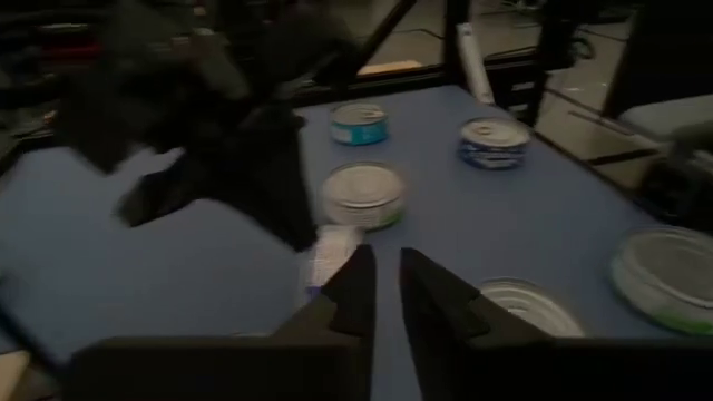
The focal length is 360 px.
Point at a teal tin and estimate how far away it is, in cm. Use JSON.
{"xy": [360, 128], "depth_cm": 49.6}
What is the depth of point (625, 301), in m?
0.281
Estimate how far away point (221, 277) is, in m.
0.323
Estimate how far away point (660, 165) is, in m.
0.354
